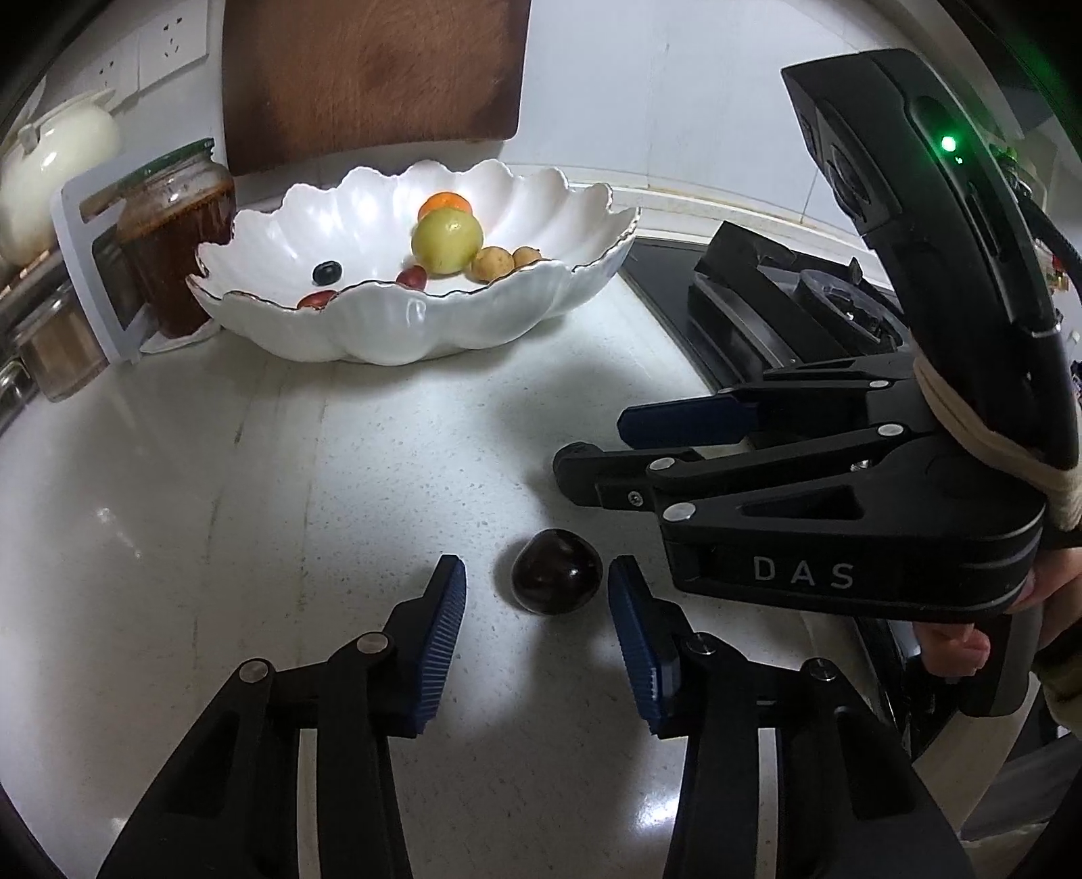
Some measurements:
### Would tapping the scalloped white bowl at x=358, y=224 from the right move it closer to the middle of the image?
No.

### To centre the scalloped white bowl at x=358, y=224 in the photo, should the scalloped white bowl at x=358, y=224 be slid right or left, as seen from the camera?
Right.

